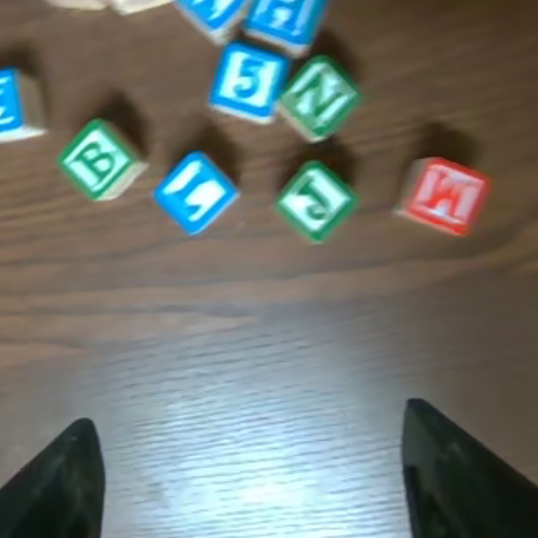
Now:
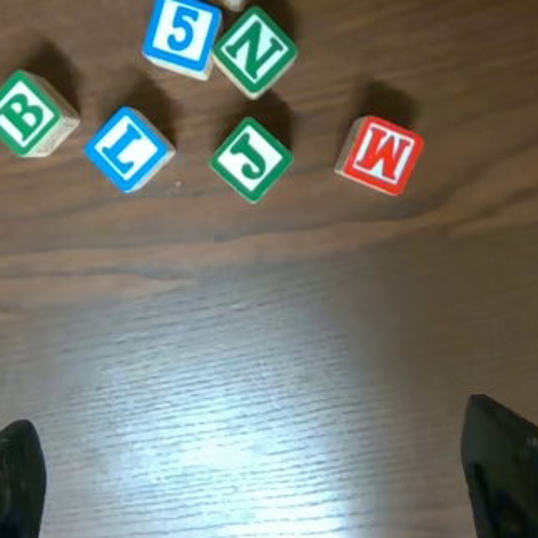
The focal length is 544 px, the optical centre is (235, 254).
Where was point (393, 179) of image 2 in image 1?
[457, 219]
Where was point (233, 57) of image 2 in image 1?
[297, 103]
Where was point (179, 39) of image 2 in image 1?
[245, 87]
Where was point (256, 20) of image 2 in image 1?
[319, 68]
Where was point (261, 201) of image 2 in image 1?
[325, 241]
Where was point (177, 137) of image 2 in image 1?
[241, 180]
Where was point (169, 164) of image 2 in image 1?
[233, 206]
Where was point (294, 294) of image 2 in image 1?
[356, 332]
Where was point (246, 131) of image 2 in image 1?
[310, 173]
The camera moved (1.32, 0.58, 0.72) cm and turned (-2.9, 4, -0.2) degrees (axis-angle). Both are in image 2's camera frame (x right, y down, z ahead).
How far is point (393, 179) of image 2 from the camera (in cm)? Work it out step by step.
Same point in image 1: (457, 219)
Lens distortion: small
Corrected for the turn = (457, 219) rotated by (2.9, -4, 0.2) degrees = (415, 193)
Disparity in x = 415 - 393 = 22 px
Pixels from centre = 415 - 235 = 180 px
Depth = (focal length · move right - pixels from centre · move ahead) / disparity = (544 · 1.32 - 180 · 0.72) / 22 = (718.08 - 129.6) / 22 = 588.48 / 22 = 26.7 cm
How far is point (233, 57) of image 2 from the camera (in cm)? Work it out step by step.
Same point in image 1: (297, 103)
Lens distortion: small
Corrected for the turn = (297, 103) rotated by (2.9, -4, 0.2) degrees = (260, 74)
Disparity in x = 260 - 233 = 27 px
Pixels from centre = 260 - 235 = 25 px
Depth = (focal length · move right - pixels from centre · move ahead) / disparity = (544 · 1.32 - 25 · 0.72) / 27 = (718.08 - 18) / 27 = 700.08 / 27 = 25.9 cm
